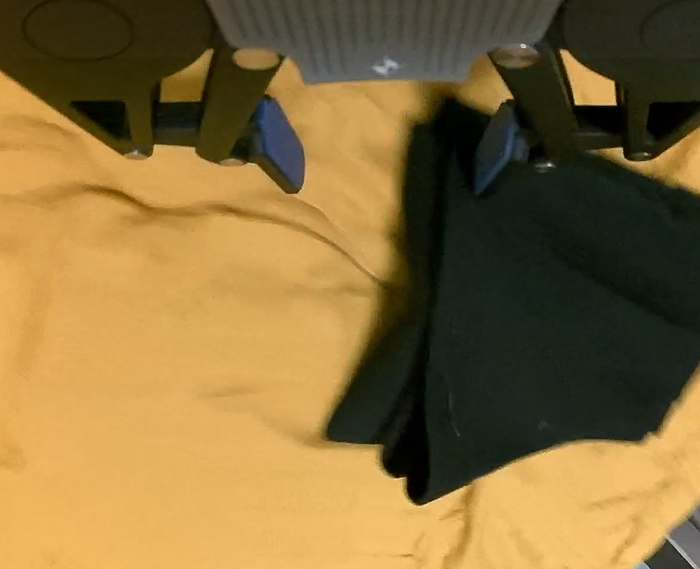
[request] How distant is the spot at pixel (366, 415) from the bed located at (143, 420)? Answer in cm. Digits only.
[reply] 12.8
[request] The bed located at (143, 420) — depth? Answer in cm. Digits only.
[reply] 22.0
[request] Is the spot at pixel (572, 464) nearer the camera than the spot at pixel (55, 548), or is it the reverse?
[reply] spot at pixel (55, 548)
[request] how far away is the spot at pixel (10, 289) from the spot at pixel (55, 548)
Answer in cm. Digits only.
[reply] 22.1
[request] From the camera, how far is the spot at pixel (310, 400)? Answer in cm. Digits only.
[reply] 24.7
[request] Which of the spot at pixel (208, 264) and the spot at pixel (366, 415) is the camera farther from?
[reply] spot at pixel (366, 415)
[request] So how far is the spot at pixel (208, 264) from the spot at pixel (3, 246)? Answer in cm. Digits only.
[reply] 10.5
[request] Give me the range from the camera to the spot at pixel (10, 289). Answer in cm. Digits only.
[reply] 16.9
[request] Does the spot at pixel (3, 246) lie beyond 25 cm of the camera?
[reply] No
